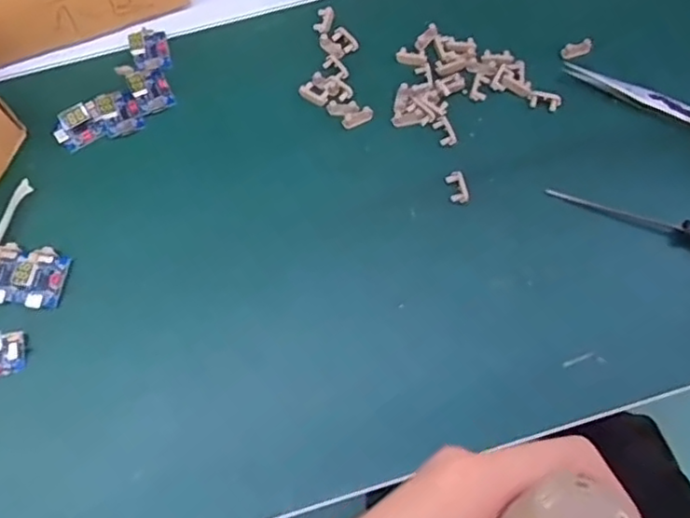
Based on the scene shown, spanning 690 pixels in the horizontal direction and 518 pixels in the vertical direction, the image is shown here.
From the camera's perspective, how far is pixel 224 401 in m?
0.365

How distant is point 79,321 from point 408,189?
202mm

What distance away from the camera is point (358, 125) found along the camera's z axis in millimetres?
375

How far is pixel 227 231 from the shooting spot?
371 mm

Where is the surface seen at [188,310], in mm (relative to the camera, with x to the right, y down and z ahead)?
(-91, 30, 368)

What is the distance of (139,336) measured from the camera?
363mm

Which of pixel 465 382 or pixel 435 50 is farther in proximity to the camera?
pixel 435 50

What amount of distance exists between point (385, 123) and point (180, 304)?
163 mm

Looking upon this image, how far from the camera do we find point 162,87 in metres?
0.391

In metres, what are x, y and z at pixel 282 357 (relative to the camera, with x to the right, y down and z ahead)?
(-0.036, 0.057, 0.367)

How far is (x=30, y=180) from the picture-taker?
1.231 ft

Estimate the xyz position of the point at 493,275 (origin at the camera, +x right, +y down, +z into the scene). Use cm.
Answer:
(8.4, 0.9, 34.8)

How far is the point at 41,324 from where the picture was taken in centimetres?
35.3

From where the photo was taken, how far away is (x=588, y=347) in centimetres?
32.8

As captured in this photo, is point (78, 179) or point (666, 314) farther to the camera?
point (78, 179)

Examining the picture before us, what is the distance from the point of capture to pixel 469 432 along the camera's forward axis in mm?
344

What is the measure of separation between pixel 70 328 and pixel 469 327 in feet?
0.731

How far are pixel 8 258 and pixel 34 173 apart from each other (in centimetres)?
5.5

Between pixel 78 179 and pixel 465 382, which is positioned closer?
pixel 465 382

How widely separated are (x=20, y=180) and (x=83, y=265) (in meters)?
0.067

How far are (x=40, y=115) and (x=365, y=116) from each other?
0.204 metres
